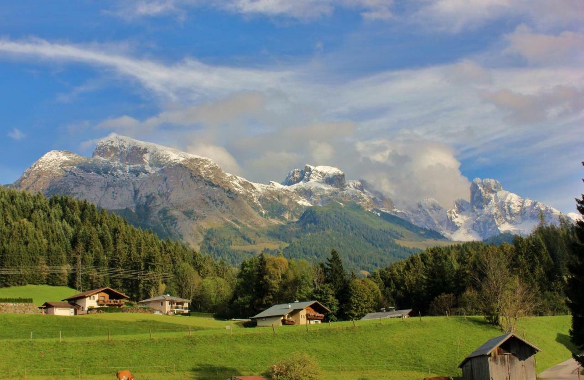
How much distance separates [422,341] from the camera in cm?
7975

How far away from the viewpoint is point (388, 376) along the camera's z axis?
65375 mm

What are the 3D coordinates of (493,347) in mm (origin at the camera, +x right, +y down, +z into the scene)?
(21170, 16615, 62281)

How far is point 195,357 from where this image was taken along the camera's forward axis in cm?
6900

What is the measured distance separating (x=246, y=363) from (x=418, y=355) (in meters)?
21.9

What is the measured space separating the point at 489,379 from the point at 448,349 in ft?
49.5

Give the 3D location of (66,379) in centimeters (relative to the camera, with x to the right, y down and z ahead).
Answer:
(-2161, 1824, 5688)

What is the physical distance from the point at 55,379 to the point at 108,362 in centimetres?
834

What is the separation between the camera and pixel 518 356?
211ft

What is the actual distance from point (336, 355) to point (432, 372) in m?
12.1

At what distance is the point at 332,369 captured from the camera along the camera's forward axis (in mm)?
67438

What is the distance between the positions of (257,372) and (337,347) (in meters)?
15.8

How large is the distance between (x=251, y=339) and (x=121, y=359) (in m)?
18.7

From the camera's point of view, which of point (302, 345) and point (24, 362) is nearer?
point (24, 362)

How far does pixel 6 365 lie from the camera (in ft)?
195

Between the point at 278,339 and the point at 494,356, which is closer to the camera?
the point at 494,356

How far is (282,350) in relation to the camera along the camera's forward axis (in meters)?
74.3

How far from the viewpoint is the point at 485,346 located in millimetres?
65500

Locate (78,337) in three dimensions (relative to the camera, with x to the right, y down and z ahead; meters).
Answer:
(-27.19, 18.77, 75.38)

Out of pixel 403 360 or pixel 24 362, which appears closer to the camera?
pixel 24 362

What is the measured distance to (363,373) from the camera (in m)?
66.6
